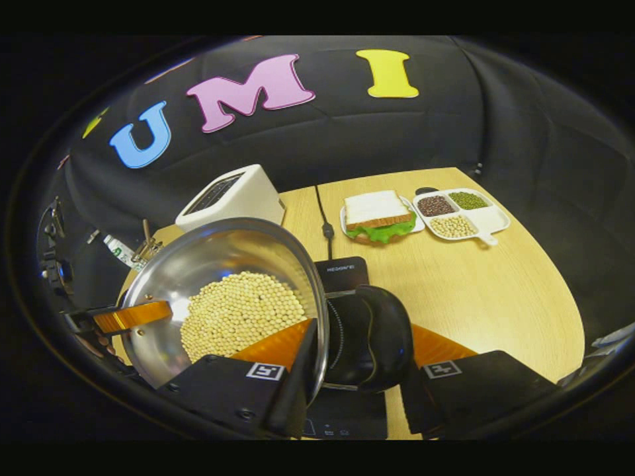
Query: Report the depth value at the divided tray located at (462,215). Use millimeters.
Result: Estimated at 285 mm.
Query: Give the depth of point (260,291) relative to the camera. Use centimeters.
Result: Approximately 21.1 cm.
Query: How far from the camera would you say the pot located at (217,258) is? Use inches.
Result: Estimated at 9.3 in.
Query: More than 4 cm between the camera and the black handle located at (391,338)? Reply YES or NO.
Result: YES
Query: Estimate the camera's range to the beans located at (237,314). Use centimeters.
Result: I'd estimate 19.5 cm.
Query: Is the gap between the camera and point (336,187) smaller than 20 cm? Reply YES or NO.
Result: NO
